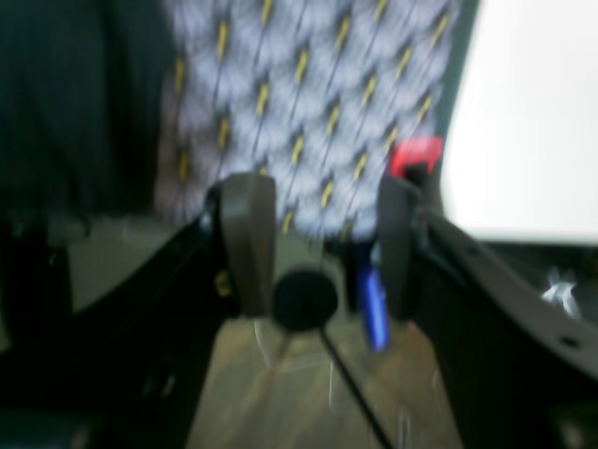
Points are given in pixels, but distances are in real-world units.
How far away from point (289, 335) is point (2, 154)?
3.382ft

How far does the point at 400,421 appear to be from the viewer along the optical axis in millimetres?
1312

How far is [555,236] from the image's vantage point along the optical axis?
0.25m

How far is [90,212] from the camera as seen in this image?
16.5cm

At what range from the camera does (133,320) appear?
0.06 m

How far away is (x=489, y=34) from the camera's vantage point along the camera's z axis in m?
0.19

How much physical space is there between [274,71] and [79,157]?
0.10 metres

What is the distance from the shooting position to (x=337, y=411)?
1.22 meters

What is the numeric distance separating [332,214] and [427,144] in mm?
72

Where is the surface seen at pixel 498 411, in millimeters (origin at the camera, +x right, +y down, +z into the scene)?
(38, 35, 61)

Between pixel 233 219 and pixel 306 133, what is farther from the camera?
pixel 306 133

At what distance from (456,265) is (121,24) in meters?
0.16

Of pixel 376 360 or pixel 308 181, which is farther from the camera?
pixel 376 360

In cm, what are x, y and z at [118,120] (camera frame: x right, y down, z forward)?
(-7.8, -4.5, 15.5)

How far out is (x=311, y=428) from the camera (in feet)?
3.96

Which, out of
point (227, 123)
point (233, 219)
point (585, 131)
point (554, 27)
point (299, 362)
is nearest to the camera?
point (233, 219)

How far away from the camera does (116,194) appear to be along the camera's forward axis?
0.537 feet

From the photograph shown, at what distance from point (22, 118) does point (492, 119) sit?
0.805 feet

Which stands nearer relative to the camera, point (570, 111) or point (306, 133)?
point (306, 133)

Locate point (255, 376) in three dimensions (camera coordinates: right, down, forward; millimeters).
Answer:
(-138, 488, 1101)

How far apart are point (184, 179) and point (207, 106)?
38 mm

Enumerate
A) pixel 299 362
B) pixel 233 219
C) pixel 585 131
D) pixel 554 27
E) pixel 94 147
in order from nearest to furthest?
pixel 233 219, pixel 94 147, pixel 554 27, pixel 585 131, pixel 299 362

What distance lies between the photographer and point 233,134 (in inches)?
6.99
